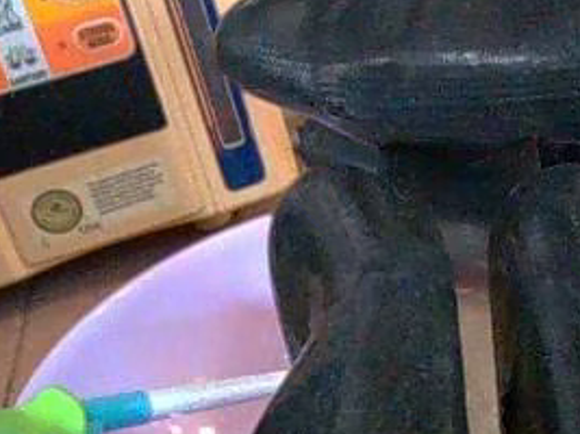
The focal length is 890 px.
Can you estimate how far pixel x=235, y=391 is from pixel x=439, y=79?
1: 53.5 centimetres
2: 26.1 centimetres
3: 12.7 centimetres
3
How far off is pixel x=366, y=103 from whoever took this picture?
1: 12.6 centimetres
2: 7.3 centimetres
1
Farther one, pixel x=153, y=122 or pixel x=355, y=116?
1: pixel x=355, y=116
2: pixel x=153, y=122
2
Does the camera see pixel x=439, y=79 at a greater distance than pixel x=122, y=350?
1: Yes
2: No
2
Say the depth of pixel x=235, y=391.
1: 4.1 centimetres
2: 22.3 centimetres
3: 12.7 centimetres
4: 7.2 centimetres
2
